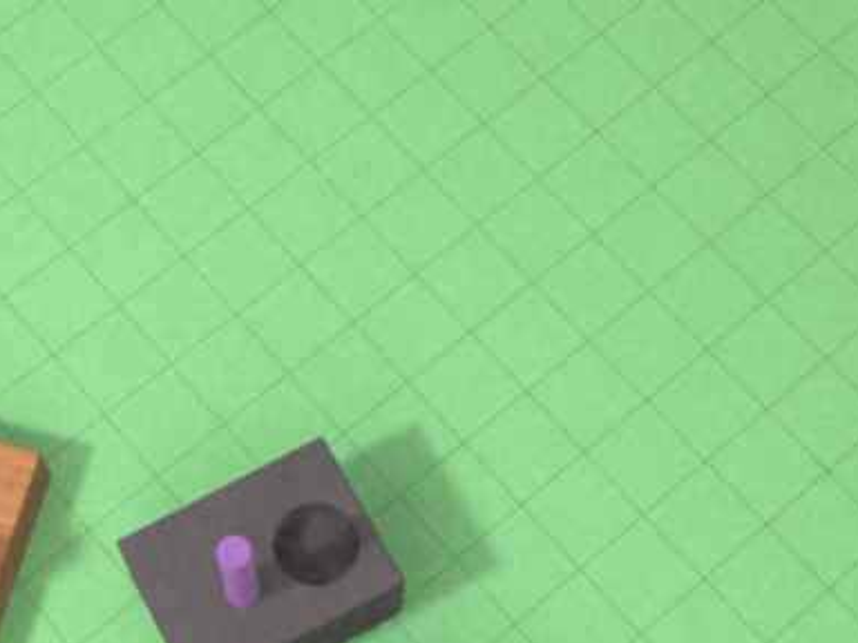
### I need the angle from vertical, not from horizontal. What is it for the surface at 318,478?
~90 degrees

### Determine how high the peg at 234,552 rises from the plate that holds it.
~2 inches

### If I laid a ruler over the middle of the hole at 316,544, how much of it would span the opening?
~1 inch

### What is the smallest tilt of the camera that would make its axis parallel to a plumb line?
~23 degrees

